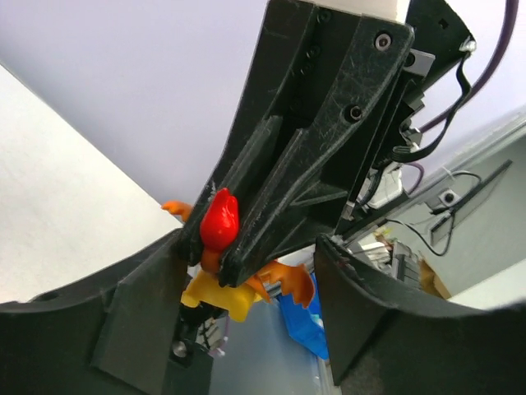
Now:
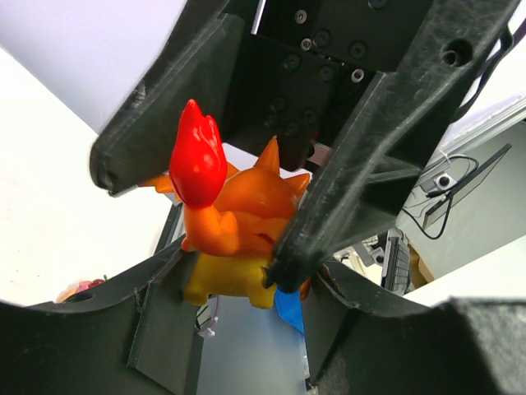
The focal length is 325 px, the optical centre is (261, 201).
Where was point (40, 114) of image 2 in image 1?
[59, 146]
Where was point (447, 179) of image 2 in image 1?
[452, 196]
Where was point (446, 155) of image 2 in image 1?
[449, 172]
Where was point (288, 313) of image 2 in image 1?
[299, 332]
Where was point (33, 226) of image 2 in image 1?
[51, 251]
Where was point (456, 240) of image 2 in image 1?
[472, 256]
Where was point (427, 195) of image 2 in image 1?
[432, 212]
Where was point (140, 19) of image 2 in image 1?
[151, 55]
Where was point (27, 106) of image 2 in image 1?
[47, 139]
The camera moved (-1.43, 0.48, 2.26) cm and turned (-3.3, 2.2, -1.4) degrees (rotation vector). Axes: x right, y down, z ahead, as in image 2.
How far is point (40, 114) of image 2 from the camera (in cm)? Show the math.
Match in image 1: (59, 146)
Lens distortion: small
Corrected for the turn = (59, 146) rotated by (3.3, -2.2, 1.4) degrees = (40, 120)
Parallax in y = 120 − 114 = 6 px, too small to triangulate
Depth ≈ 60.2 cm
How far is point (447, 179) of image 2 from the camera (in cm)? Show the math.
Match in image 1: (452, 196)
Lens distortion: small
Corrected for the turn = (452, 196) rotated by (3.3, -2.2, 1.4) degrees = (436, 182)
Parallax in x = 436 − 447 = -11 px
Pixels from centre = 436 − 261 = 175 px
Depth = (focal length × move right − pixels from centre × move ahead) ÷ parallax = (325 × (-1.43) − 175 × 2.26) ÷ (-11) = (-464.75 − 395.5) ÷ (-11) = -860.25 ÷ (-11) = 78.2 cm
